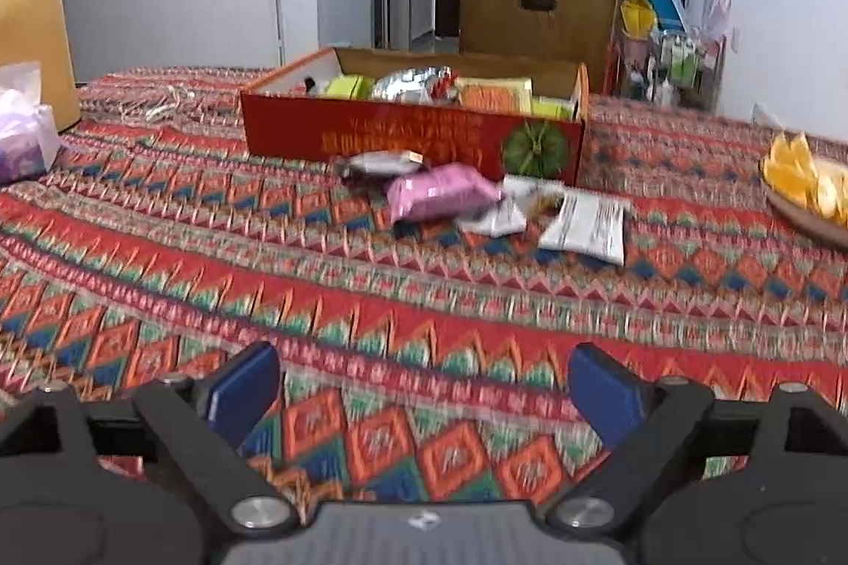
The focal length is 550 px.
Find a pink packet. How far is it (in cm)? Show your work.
Pixel: (451, 189)
Edge pixels: (389, 201), (491, 182)
Size in pixels = sqrt((491 - 389)^2 + (201 - 182)^2) = 104 px
Actual size: about 7.9 cm
Distance from the camera = focal length * actual size / size in pixels = 550 * 7.9 / 104 = 41.8 cm
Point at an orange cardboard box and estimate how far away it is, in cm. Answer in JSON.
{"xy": [290, 125], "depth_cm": 50.4}
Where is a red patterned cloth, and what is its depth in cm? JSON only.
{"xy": [162, 249], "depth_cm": 38.0}
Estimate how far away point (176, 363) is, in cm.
28.0
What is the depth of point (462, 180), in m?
0.425
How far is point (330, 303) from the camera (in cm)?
33.4
